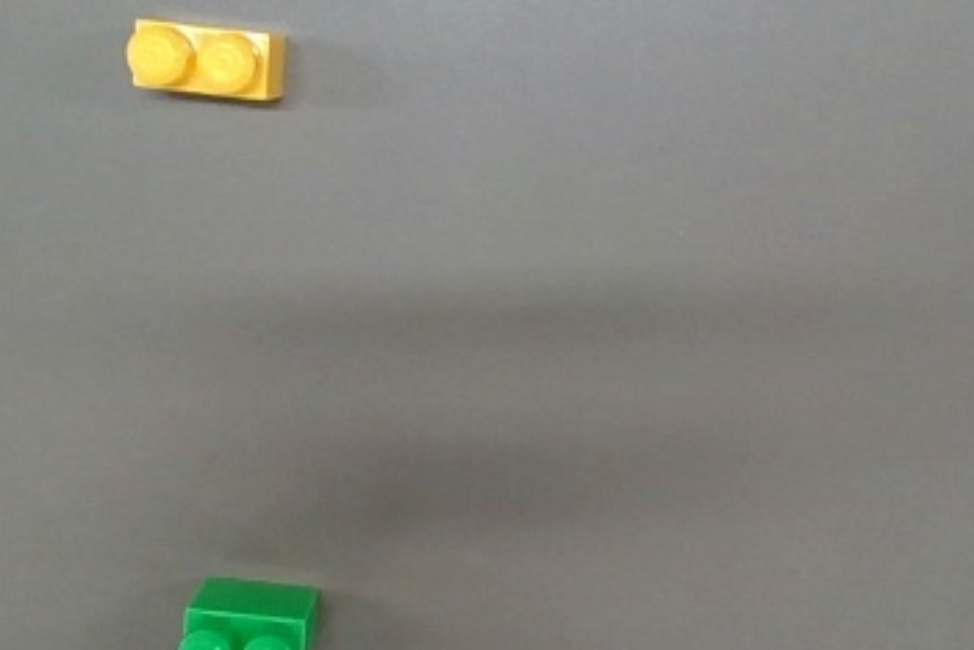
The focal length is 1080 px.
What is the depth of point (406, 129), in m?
0.543
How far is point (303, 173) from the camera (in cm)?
54.6
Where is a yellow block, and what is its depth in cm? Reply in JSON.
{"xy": [187, 59], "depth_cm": 48.7}
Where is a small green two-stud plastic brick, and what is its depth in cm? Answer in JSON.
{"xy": [256, 623], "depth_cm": 55.3}
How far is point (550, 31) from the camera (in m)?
0.536
